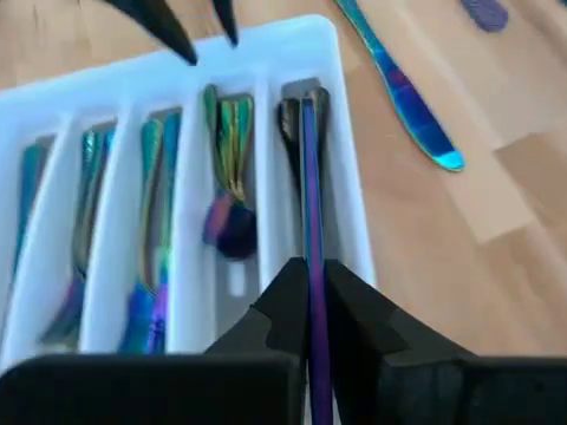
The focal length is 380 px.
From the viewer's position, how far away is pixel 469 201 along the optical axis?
0.824 ft

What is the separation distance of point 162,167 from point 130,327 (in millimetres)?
124

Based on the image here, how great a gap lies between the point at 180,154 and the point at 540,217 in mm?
244

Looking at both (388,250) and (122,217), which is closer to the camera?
(388,250)

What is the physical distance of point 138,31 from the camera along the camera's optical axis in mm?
364

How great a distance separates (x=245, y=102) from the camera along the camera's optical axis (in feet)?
0.990

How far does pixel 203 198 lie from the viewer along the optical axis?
0.924 ft

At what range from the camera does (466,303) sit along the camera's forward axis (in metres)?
0.233

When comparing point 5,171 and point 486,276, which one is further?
point 5,171

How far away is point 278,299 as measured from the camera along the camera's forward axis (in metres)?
0.078

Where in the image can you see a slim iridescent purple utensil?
(315, 236)

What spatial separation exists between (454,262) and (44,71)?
0.410 metres

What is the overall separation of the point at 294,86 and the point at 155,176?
0.131 meters

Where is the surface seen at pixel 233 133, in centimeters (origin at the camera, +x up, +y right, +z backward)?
(6.1, -3.9, -29.6)

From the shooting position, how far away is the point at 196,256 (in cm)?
26.6

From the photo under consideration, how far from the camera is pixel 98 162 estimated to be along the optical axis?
12.63 inches

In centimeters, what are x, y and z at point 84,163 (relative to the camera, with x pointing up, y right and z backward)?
(4.2, -17.0, -32.5)

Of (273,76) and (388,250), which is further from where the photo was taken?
(273,76)
